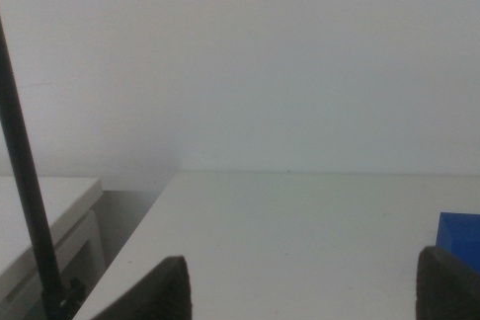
1. Q: how far are the fingertips from the blue cube at (x=471, y=246) in millimeters? Tell me briefly.
Around 309 mm, I'd say.
2. the depth at the thin dark pole at (x=18, y=149) in millimeters? Tell me briefly.
I'd say 435 mm.
3. Determine if the thin dark pole at (x=18, y=149) is positioned left of the end effector. Return a boolean.
true
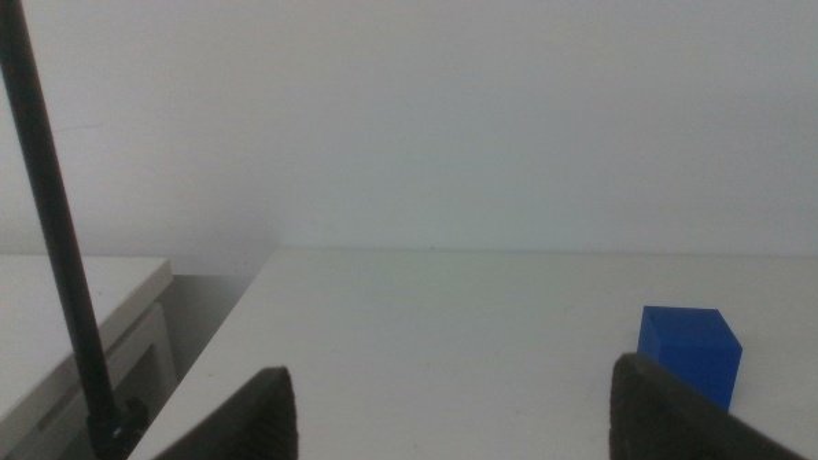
4. Q: how far are the fingertips from the blue cube at (x=692, y=353) in millimeters? Tell me briefly.
Around 311 mm, I'd say.
5. the depth at the dark thin pole at (x=62, y=275) in millimeters? Tell me briefly.
I'd say 448 mm.
6. Determine if the dark thin pole at (x=62, y=275) is positioned left of the end effector. Return a boolean.
true
